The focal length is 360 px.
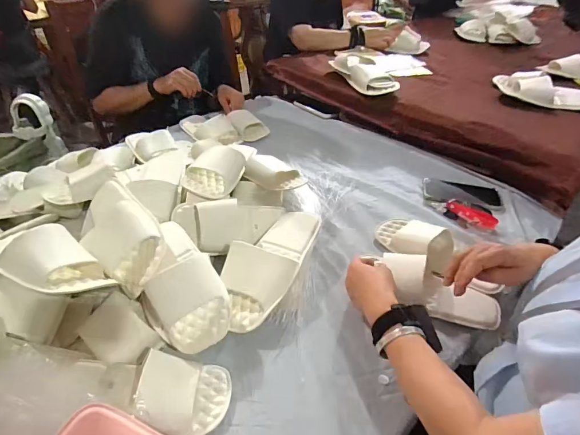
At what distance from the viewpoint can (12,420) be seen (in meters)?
0.366

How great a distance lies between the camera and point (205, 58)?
1.129 m

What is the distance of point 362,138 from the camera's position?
3.319 feet

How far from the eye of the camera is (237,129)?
999mm

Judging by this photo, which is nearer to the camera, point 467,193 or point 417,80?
point 467,193

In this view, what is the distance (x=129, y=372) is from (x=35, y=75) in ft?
6.904

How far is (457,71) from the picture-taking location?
1109 millimetres

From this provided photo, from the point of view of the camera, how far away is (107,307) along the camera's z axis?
1.708ft

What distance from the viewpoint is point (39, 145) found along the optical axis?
1.028 meters

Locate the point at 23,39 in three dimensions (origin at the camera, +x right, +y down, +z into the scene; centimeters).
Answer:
(-137.0, -91.4, 179.7)

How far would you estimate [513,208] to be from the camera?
0.778 m

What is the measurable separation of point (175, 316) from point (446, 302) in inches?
16.63

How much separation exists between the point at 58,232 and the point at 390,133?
815mm

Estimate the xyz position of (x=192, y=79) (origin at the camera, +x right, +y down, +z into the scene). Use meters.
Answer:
(-0.292, -0.410, 1.063)

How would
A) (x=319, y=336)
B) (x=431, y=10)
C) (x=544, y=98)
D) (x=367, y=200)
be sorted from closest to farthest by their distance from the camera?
(x=319, y=336) → (x=367, y=200) → (x=544, y=98) → (x=431, y=10)

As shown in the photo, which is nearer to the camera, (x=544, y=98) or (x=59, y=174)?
(x=59, y=174)

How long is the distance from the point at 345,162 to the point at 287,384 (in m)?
0.570

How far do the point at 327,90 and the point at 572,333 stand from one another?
0.944 metres

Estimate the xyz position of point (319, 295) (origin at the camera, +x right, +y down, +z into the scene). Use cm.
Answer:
(4.9, 13.2, 61.6)

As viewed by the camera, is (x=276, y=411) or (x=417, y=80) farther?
(x=417, y=80)

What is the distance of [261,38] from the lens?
1.592 m

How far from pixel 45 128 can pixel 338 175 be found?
88.5cm

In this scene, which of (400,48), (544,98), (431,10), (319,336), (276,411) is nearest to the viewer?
(276,411)
